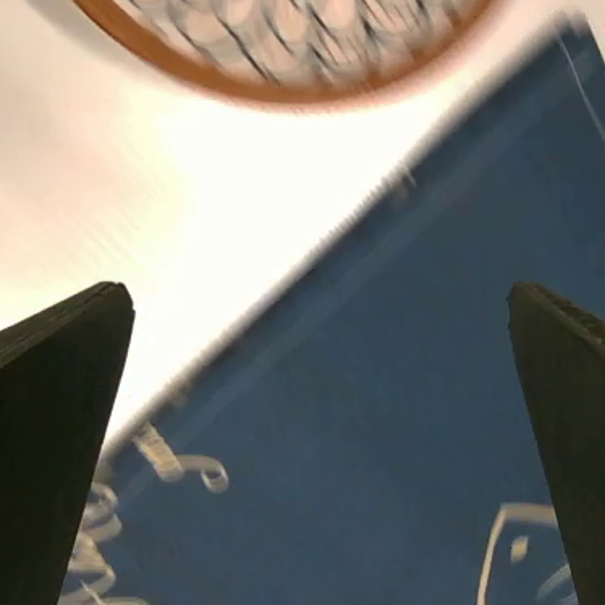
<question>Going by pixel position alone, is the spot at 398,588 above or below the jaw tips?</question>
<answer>below</answer>
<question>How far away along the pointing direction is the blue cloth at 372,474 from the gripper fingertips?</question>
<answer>roughly 21 millimetres</answer>
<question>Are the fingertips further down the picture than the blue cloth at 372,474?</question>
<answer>nope</answer>
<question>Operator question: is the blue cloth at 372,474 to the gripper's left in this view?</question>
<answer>nope</answer>
